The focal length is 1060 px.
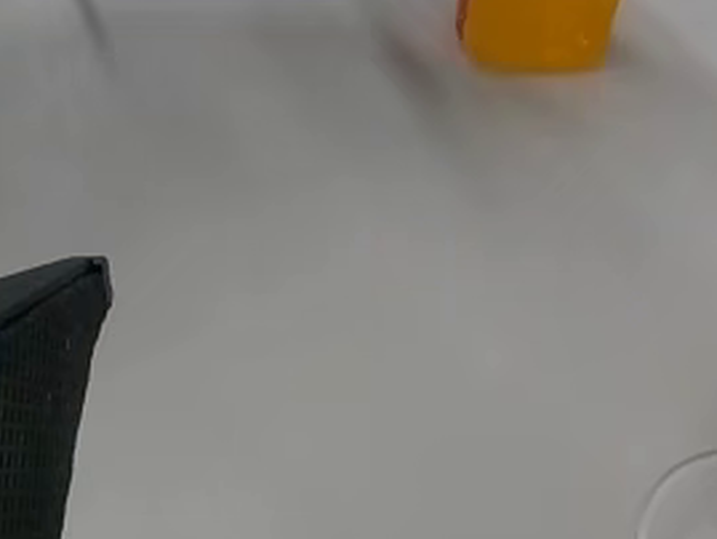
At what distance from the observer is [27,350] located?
82mm

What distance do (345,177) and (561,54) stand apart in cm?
10.1

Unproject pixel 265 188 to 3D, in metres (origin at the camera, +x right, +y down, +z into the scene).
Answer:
(-0.029, -0.025, 0.322)

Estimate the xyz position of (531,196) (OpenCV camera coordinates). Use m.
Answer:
(0.054, -0.023, 0.330)

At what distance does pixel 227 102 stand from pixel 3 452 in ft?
0.92

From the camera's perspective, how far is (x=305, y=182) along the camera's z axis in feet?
1.07

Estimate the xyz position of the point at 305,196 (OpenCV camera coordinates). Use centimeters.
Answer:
(-1.6, -2.3, 32.1)

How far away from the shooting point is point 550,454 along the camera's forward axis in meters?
0.26

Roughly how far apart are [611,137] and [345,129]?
9.0 cm

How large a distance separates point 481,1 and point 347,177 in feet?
0.28

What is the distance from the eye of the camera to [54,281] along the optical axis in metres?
0.09

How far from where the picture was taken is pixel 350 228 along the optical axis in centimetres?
31.3

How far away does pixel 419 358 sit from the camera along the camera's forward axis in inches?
11.02

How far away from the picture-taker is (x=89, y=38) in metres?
0.37

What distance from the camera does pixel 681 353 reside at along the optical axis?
0.29 meters

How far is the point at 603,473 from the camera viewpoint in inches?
10.21

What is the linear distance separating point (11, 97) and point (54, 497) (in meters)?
0.28
